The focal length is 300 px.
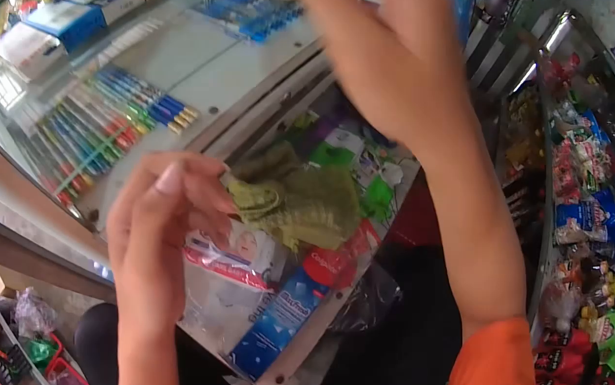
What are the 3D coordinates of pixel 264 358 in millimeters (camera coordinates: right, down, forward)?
(-46, 209, 336)

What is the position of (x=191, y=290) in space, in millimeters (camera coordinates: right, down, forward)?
(-161, 140, 387)

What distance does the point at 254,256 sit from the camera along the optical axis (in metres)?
0.41

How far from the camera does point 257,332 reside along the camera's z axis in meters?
0.35

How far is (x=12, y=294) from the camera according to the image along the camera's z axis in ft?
2.45

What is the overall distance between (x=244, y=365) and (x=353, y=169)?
0.33 metres

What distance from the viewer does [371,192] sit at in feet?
1.61

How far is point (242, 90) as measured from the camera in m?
0.33

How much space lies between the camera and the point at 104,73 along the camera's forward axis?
0.29m

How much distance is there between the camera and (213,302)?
390 mm

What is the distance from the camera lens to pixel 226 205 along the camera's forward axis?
172 millimetres

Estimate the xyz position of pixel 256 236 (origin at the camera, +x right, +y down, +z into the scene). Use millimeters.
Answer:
(-71, 61, 417)

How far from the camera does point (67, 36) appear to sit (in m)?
0.25
